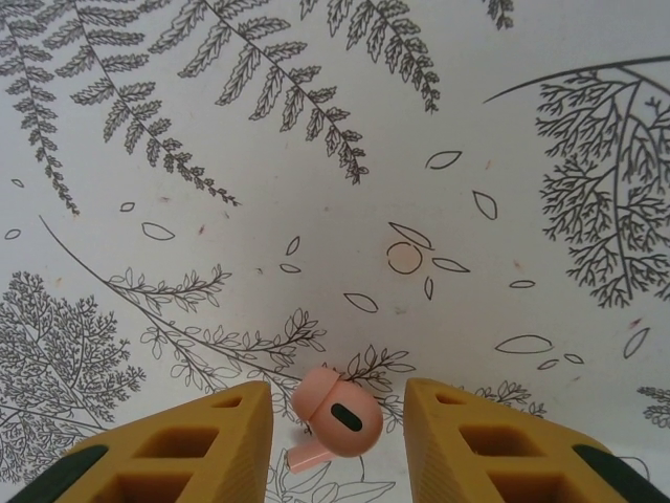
The picture puts the surface at (606, 328) at a depth of eight centimetres.
For the surface at (452, 187) versus the surface at (23, 402), the deeper object is the surface at (23, 402).
The Euclidean distance from the surface at (447, 482) to the surface at (465, 335) measures four centimetres.
